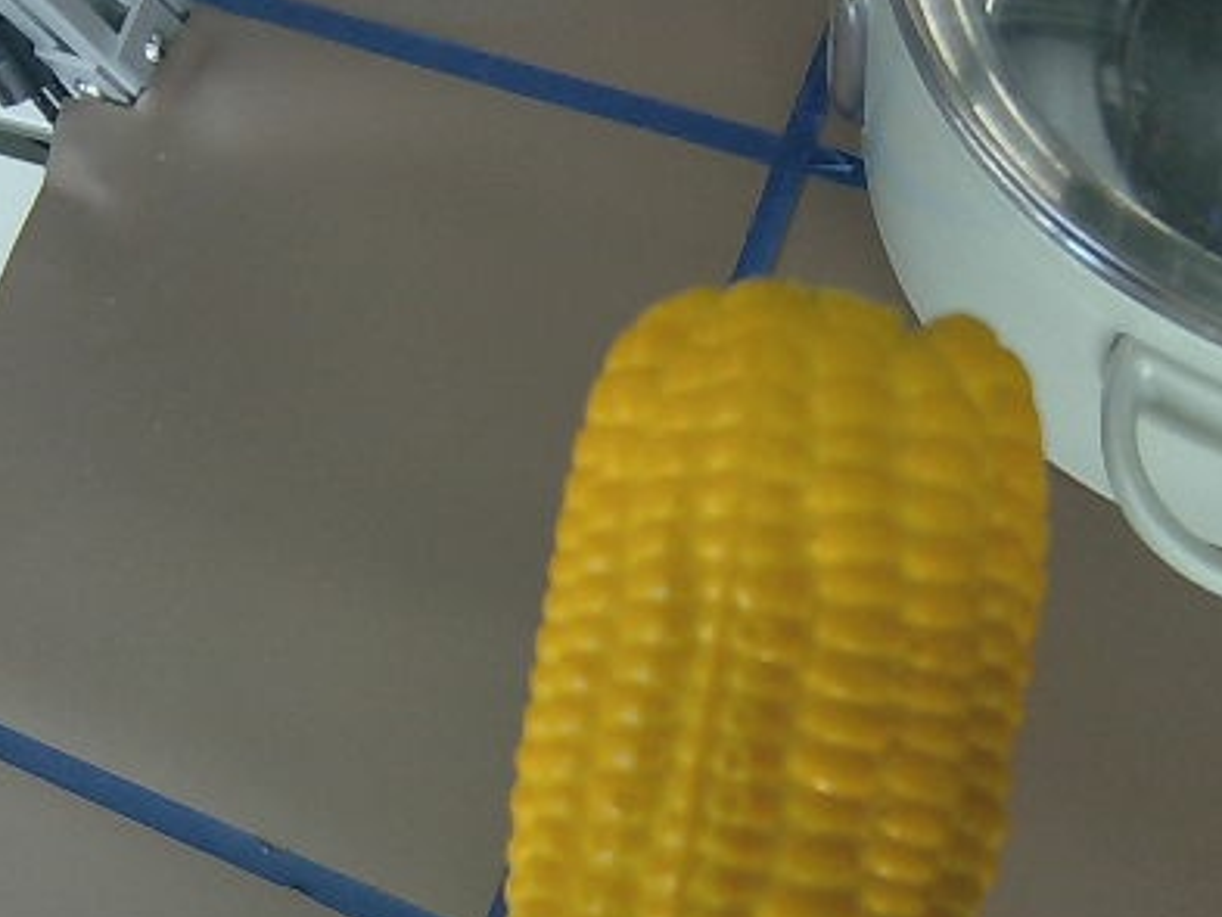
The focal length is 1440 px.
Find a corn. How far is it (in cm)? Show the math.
Pixel: (797, 579)
Opposite edges: (516, 768), (998, 845)
Span in the image = sqrt((998 - 516)**2 + (845 - 768)**2) = 488 px
Physical span ~ 4.7 cm
Distance from the camera = focal length * physical span / span in the image = 1440 * 4.7 / 488 = 13.9 cm
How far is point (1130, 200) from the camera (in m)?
0.26
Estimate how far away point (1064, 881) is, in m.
0.36
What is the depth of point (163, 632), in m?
0.43
